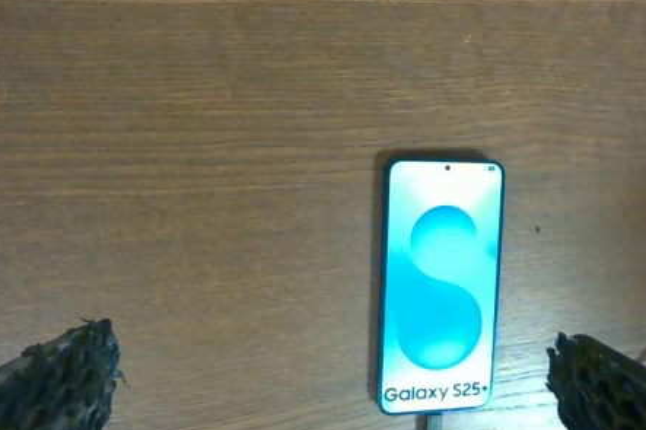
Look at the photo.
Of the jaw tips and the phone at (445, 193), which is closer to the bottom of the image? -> The jaw tips are nearer the bottom of the image than the phone at (445, 193).
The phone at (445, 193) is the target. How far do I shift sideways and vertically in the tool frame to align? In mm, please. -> It's 62 mm right and 57 mm down in the gripper's frame.
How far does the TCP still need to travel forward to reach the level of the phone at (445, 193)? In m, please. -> 0.187 m in the pointing direction.
